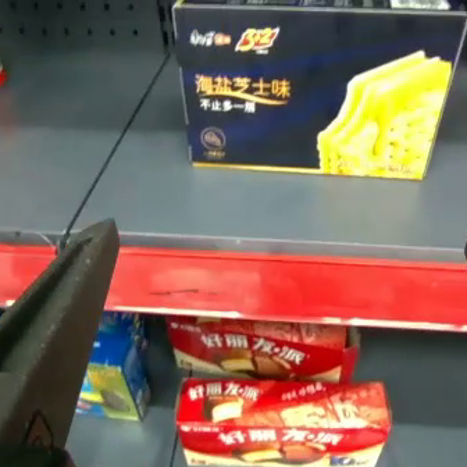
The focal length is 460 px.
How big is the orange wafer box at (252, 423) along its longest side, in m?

0.238 m or so.

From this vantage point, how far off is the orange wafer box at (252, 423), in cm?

Approximately 50.9 cm.

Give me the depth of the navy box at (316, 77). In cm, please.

About 27.1 cm.

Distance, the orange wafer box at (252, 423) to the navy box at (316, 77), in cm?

~38.3 cm

